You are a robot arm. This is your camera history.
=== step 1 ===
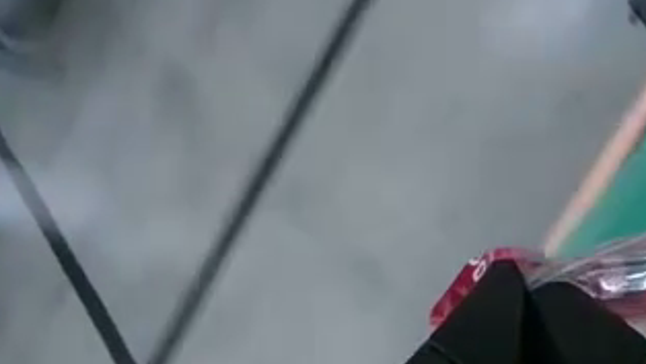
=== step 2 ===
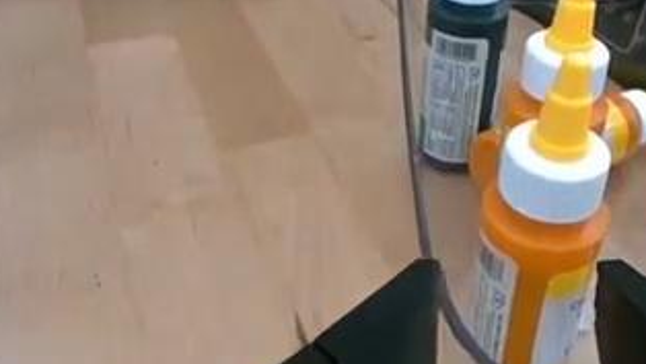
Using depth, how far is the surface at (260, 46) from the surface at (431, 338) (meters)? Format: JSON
{"answer_m": 0.36}
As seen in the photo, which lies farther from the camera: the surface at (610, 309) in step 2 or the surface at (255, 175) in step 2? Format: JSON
{"answer": "surface at (255, 175) in step 2"}
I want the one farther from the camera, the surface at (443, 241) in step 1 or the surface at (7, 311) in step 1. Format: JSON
{"answer": "surface at (7, 311) in step 1"}
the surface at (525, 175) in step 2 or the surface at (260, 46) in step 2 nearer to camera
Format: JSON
{"answer": "surface at (525, 175) in step 2"}
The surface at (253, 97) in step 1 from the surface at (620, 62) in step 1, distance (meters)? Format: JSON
{"answer_m": 1.07}
